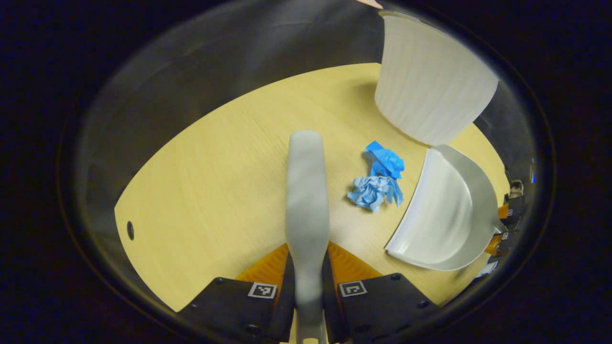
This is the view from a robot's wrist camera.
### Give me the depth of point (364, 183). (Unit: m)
0.147 m or so.

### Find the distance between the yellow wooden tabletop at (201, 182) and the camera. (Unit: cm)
17.3 cm, roughly.

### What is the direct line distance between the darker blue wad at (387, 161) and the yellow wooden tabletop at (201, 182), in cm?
Close to 23.2 cm.

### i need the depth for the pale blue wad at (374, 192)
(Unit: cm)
Maybe 14.3 cm.

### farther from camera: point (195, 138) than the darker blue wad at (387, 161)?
Yes.

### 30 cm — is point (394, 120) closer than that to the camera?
Yes.

